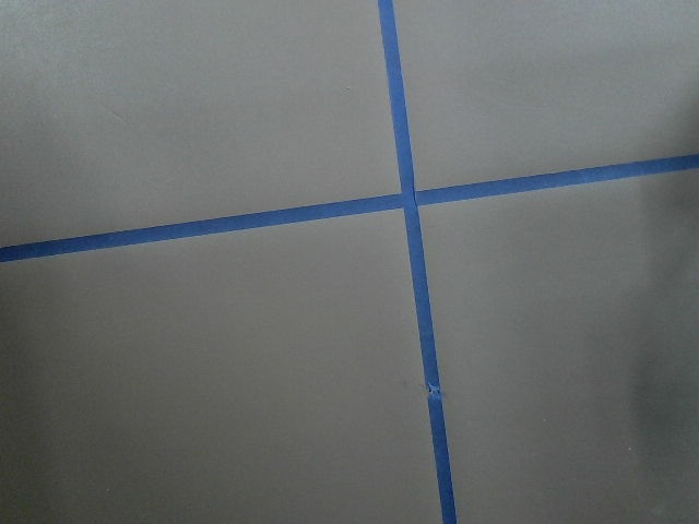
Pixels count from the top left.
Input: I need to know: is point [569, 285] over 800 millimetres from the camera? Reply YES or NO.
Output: NO.
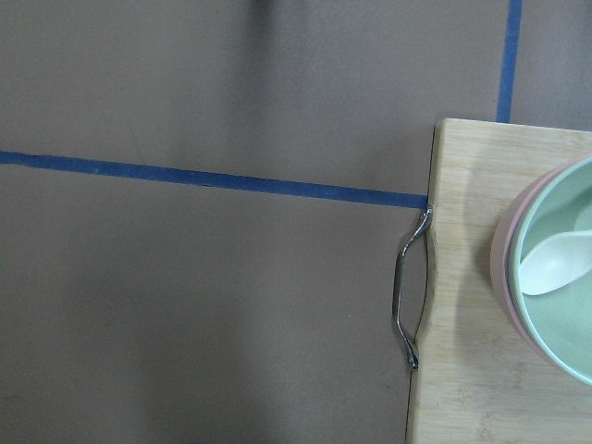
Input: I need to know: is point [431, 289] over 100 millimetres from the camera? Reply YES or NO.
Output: YES.
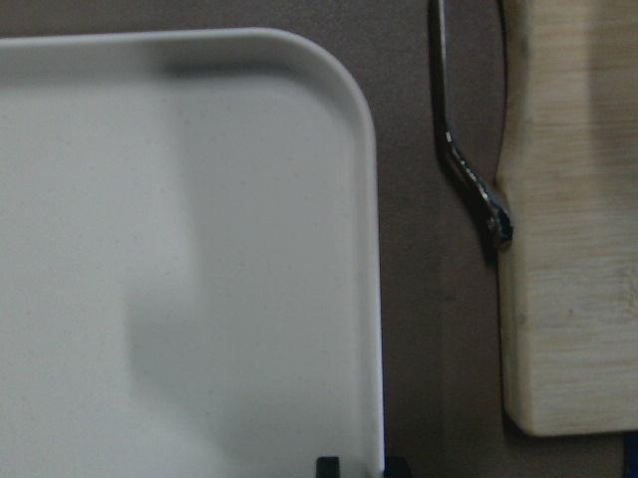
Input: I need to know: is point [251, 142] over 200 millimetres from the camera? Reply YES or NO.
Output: NO.
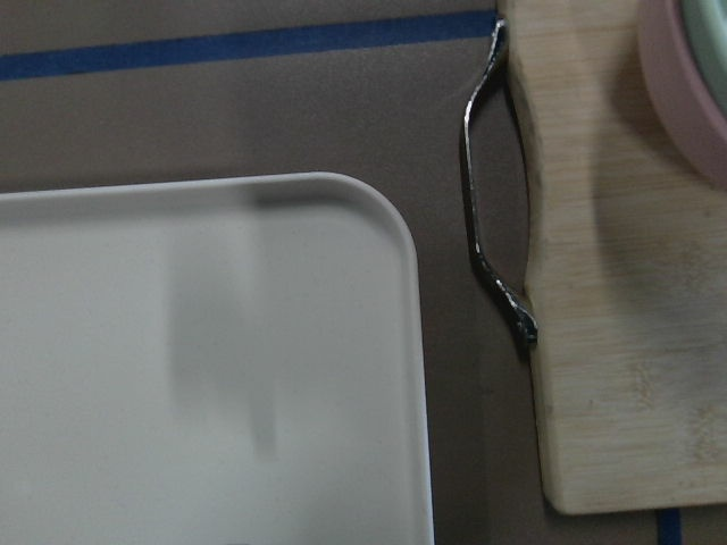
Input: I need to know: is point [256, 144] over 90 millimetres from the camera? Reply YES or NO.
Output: YES.
